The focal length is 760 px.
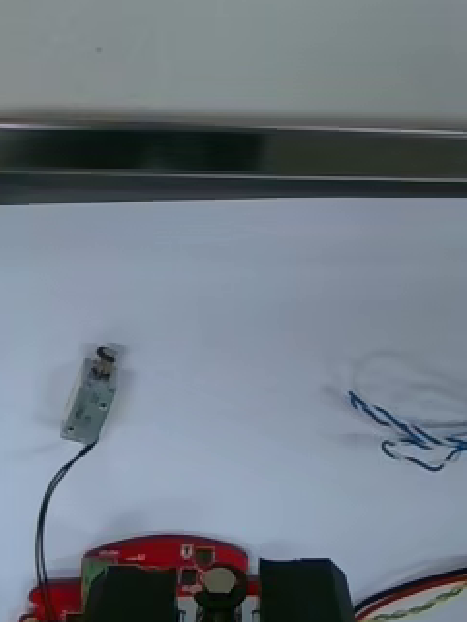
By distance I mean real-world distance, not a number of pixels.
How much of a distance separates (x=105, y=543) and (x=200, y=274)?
98 millimetres

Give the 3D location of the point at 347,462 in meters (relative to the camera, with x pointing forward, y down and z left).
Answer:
(0.252, 0.048, -0.037)

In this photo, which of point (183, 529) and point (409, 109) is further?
point (183, 529)

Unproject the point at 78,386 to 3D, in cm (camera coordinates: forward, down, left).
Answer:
(21.5, 2.1, 4.3)

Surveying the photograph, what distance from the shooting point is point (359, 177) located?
0.589 feet

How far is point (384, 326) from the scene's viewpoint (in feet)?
0.755

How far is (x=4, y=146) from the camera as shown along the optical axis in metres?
0.162

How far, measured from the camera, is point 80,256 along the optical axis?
204 mm

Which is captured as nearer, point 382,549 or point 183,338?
point 183,338

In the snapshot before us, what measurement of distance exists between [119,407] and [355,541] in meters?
0.098

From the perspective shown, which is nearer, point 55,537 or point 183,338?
point 183,338

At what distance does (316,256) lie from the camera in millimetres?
215

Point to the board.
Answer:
(150, 555)

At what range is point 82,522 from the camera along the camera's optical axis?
24.7 centimetres

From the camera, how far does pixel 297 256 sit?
8.45 inches

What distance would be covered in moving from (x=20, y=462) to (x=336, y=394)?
0.097 m

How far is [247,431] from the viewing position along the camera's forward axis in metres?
0.240
